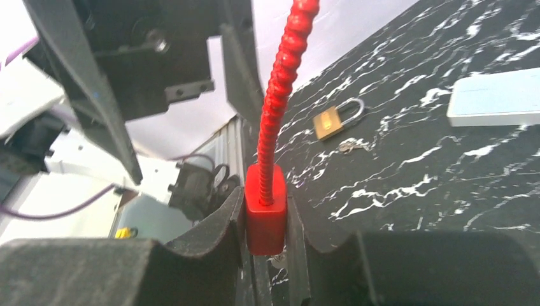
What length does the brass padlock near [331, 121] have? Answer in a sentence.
The estimate for the length of the brass padlock near [331, 121] is 102 millimeters.
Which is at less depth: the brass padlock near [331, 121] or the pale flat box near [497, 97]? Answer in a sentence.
Comparing the brass padlock near [331, 121] and the pale flat box near [497, 97], the smaller distance from the camera belongs to the pale flat box.
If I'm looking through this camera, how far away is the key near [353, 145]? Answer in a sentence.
The range from the camera to the key near [353, 145] is 476 millimeters.
